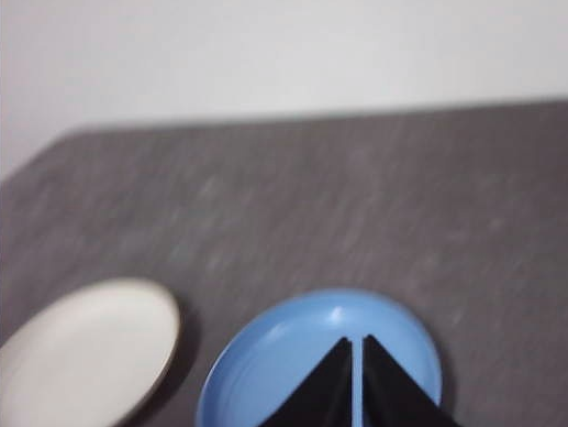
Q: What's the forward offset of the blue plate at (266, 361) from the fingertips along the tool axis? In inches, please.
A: 11 inches
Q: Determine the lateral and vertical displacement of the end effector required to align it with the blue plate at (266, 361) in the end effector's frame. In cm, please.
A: Left 8 centimeters, down 20 centimeters
